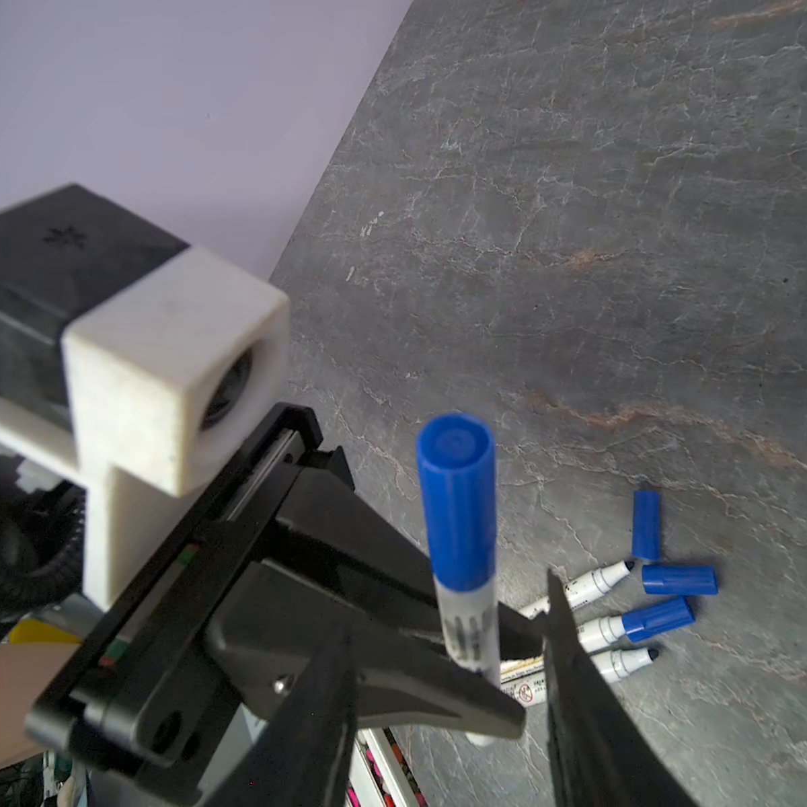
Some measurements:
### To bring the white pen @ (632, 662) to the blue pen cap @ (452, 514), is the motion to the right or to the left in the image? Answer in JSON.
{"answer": "left"}

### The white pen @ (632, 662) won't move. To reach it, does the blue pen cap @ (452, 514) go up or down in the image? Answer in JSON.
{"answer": "down"}

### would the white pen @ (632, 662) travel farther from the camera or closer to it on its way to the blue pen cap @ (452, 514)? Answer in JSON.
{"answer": "closer"}

